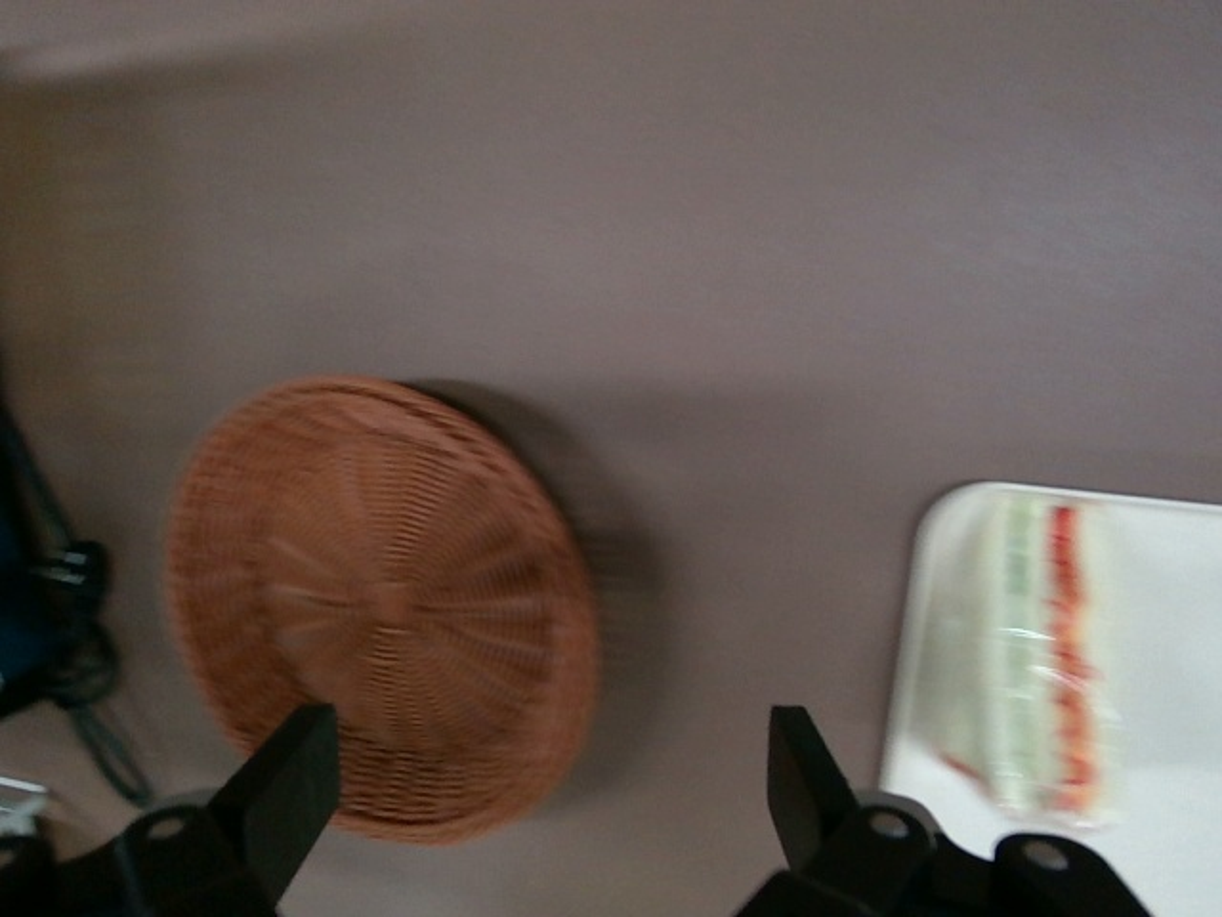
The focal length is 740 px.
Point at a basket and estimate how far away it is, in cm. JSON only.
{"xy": [375, 564], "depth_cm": 48.2}
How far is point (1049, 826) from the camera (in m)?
0.39
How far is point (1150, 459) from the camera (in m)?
0.34
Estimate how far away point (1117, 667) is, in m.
0.36
